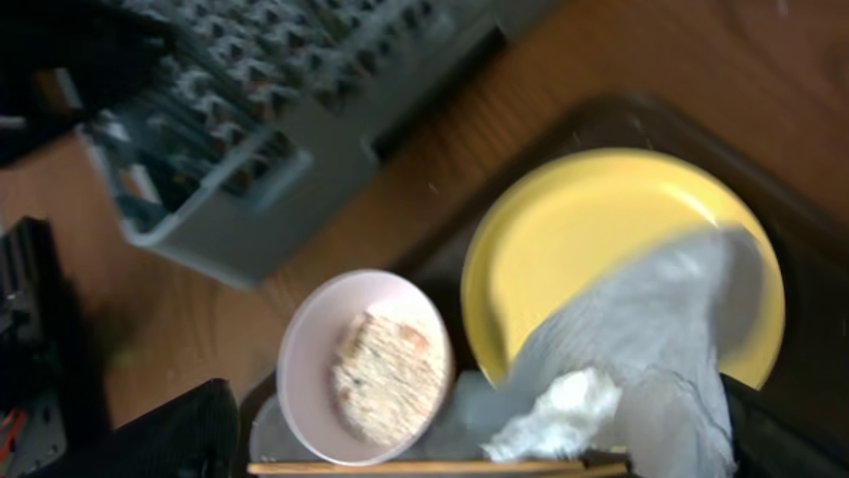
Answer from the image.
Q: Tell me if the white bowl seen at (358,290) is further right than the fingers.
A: No
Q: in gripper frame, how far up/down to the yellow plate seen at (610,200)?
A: 32 mm down
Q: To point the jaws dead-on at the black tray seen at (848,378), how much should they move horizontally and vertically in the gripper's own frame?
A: 208 mm to the right, 97 mm down
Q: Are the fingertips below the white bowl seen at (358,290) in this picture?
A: Yes
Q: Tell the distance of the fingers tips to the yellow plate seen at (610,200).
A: 253 mm
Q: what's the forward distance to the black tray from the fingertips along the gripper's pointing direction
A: 127 mm
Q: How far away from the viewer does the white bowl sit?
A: 325 mm
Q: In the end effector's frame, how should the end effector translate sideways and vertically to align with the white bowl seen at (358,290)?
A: 71 mm to the left, 91 mm down
